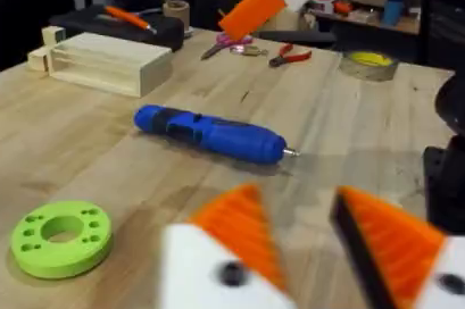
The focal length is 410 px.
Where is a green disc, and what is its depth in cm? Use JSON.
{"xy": [61, 234], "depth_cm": 39.4}
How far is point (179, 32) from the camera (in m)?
0.856
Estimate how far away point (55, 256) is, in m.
0.348
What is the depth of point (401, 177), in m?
0.514
